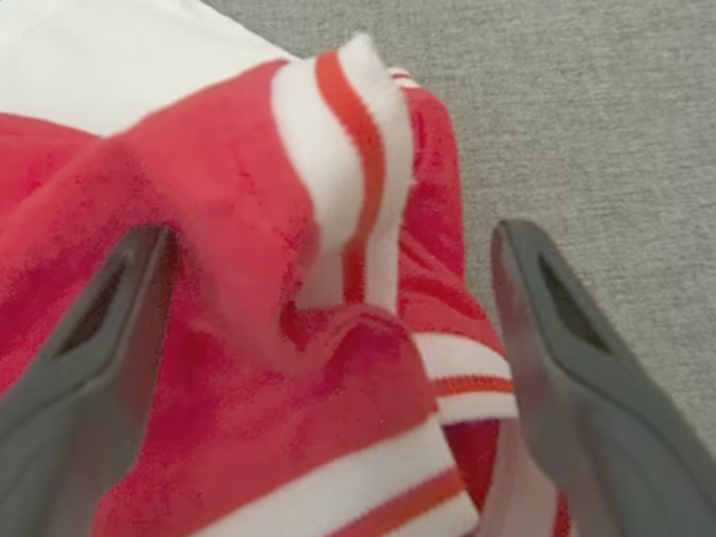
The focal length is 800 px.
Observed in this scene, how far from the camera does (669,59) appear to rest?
0.619 feet

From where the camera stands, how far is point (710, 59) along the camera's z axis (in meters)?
0.188

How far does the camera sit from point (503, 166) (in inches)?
7.00

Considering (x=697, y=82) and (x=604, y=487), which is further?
(x=697, y=82)

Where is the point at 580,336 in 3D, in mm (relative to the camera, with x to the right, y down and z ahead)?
(26, 8, 92)

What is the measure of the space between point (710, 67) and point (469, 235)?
0.075 meters

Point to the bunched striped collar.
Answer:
(336, 183)

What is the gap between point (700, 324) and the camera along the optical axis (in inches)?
6.16

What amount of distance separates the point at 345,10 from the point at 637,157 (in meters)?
0.086

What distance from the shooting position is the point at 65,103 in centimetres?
19.6

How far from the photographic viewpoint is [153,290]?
0.101 meters

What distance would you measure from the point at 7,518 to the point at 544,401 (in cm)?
5.5

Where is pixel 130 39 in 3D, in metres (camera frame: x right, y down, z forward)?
(-0.060, -0.060, 0.205)

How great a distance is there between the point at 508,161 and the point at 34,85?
0.397 feet

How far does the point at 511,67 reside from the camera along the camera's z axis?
0.193 metres

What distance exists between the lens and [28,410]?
8.1 centimetres
